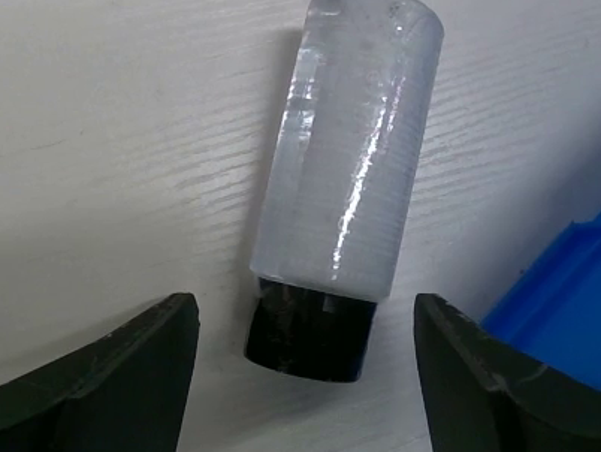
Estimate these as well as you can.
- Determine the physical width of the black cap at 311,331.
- about 2.7cm
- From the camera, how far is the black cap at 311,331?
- about 13.1cm
